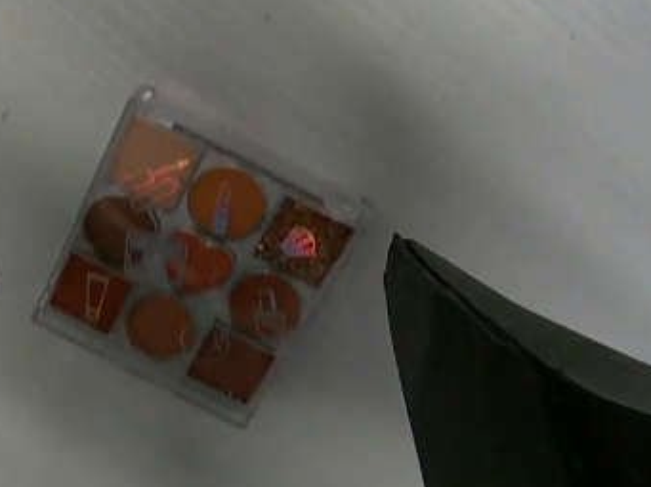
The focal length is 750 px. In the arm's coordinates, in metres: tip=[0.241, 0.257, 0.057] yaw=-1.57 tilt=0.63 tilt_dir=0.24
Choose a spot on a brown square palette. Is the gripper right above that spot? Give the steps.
Brown square palette: at (205, 253)
Where the gripper would land: (217, 198)
Offset right in the picture: about -0.003 m
Offset up in the picture: about -0.015 m
Picture right, in the arm's axes = (cos(yaw), sin(yaw)) = (cos(-1.57), sin(-1.57)) = (0.001, -1.000)
Picture up, in the arm's axes = (-sin(yaw), cos(yaw)) = (1.000, 0.001)
Move = offset right * picture right + offset up * picture up = -0.003 * (0.001, -1.000) + (-0.015) * (1.000, 0.001) = (-0.015, 0.003) m
Target = tip + move = (0.241, 0.257) + (-0.015, 0.003) = (0.226, 0.260) m
Distance to move = sqrt((-0.015)^2 + 0.003^2) = 0.015 m
Lined up (within 0.02 m)? 0.015 < 0.02, so yes
